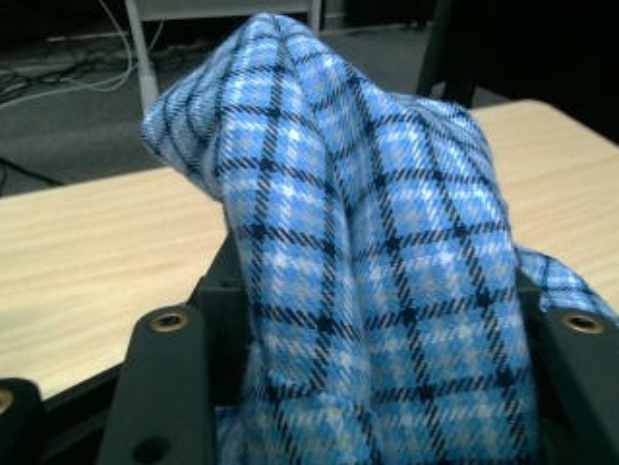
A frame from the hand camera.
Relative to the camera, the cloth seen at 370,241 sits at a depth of 0.065 meters.
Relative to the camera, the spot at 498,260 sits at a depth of 0.063 meters.
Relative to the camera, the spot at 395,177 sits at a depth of 0.065 meters.
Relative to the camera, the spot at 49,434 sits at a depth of 0.064 meters.
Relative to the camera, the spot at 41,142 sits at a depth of 1.475 meters.
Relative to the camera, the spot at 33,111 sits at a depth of 1.623 meters.
